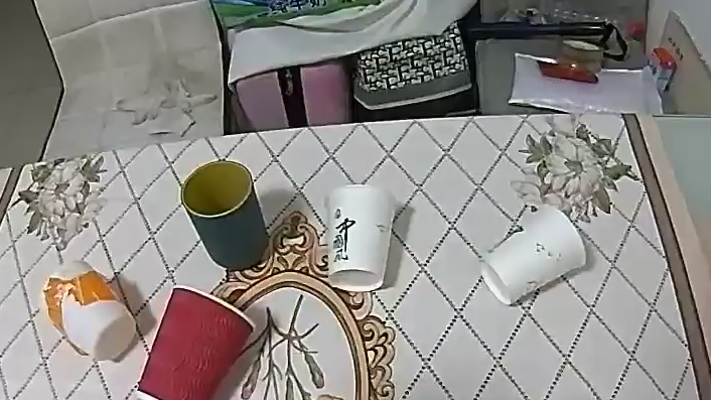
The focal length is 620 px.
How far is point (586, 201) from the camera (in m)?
0.712
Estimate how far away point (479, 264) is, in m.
0.678
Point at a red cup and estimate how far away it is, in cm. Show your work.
Position in the image: (199, 342)
Endpoints: (153, 342), (229, 371)
Size in the image = sqrt((229 - 153)**2 + (371 - 342)**2) = 81 px
Real size ~ 8.0 cm
Depth = focal length * real size / size in the image = 620 * 8.0 / 81 = 61.2 cm
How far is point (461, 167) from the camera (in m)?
0.761
